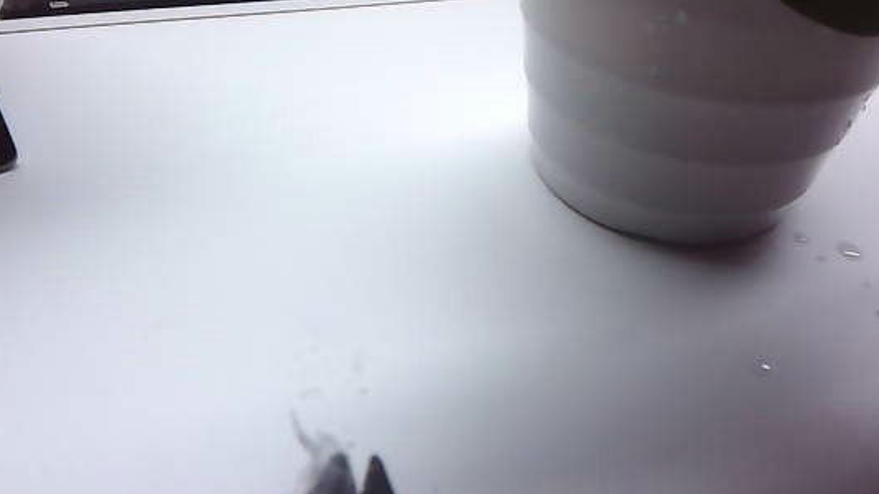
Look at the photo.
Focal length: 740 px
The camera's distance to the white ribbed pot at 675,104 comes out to 10 inches.
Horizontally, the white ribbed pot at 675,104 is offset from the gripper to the right.
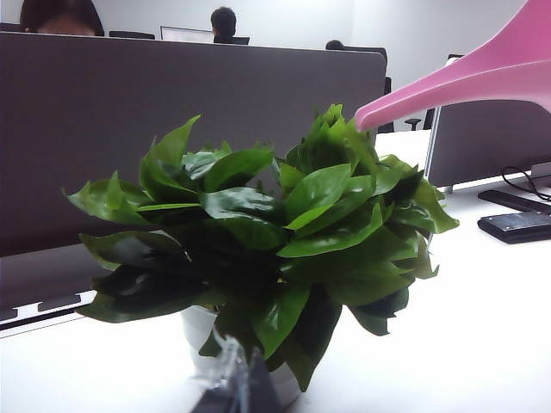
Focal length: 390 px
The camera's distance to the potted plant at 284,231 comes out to 10 inches.
